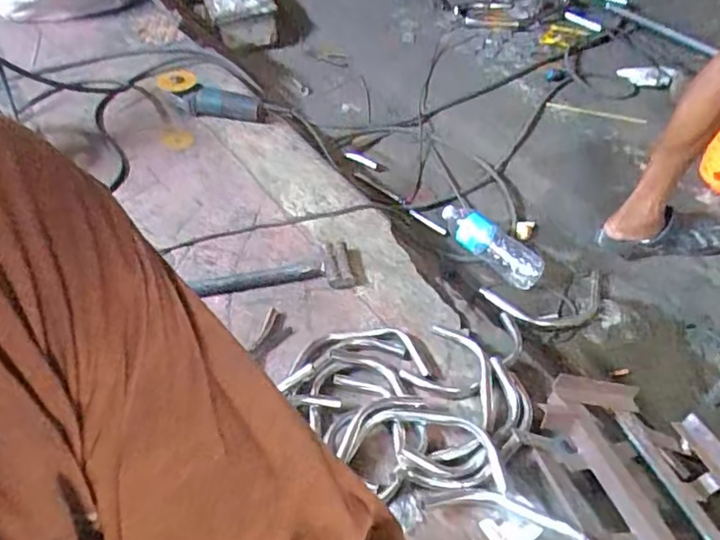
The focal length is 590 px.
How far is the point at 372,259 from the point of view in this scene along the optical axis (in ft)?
3.675

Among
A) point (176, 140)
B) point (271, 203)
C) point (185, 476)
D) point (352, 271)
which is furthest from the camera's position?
point (176, 140)

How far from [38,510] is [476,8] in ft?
7.157

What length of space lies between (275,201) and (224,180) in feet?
0.486

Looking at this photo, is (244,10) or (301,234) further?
(244,10)

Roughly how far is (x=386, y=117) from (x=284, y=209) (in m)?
0.748

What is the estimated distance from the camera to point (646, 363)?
3.899ft

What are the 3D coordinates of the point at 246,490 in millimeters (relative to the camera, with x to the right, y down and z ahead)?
(-46, 90, 241)

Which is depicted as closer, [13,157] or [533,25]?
[13,157]

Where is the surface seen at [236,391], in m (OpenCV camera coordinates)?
(-0.056, 0.056, 0.271)

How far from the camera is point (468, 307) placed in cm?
105.4

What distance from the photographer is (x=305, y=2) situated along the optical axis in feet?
6.868

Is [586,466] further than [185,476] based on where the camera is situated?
Yes

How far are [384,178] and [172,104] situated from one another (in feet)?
1.828

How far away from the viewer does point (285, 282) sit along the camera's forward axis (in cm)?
105.9

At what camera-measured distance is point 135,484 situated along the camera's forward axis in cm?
21.7

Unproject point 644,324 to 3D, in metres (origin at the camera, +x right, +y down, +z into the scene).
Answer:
(0.564, 0.107, 1.172)

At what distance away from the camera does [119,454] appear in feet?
0.695

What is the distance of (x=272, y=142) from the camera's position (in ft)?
4.500

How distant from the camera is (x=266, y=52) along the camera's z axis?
1.954 m

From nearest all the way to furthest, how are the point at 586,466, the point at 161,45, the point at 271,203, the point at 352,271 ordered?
the point at 586,466 → the point at 352,271 → the point at 271,203 → the point at 161,45

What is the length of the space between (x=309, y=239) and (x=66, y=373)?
0.954m

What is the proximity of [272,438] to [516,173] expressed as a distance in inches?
52.66
